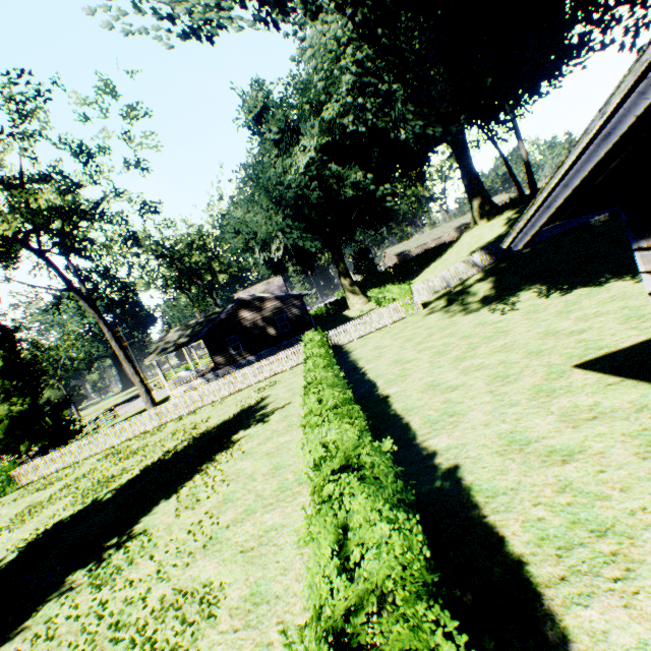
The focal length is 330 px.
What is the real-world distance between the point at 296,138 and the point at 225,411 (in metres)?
24.5

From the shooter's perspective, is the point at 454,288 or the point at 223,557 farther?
the point at 454,288

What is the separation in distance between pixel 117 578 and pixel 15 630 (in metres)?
2.22

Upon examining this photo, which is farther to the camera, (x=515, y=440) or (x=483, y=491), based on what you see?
(x=515, y=440)

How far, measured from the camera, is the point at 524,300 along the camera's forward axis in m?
14.7

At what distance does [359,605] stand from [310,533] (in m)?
1.07

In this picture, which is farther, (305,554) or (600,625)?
(305,554)

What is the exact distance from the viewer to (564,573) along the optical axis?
12.1 feet

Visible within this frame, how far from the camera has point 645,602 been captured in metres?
3.16

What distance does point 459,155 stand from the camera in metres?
35.1

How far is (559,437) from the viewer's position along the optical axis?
5715mm

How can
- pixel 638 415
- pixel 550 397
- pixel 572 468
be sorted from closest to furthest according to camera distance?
pixel 572 468, pixel 638 415, pixel 550 397

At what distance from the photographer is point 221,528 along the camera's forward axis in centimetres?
742

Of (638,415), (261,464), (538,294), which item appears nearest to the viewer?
(638,415)

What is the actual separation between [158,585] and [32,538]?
9133 mm

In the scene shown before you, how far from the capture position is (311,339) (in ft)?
59.0

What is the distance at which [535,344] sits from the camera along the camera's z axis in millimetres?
9805

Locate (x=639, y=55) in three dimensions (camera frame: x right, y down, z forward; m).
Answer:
(1.84, -1.58, 1.91)

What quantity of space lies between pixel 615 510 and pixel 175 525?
9155 mm

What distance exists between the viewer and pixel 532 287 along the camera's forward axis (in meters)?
16.3

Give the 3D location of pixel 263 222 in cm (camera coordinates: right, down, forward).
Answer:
(-650, -1090, 3438)

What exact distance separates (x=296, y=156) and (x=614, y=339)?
2848cm

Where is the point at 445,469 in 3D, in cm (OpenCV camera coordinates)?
(227, 273, 618)
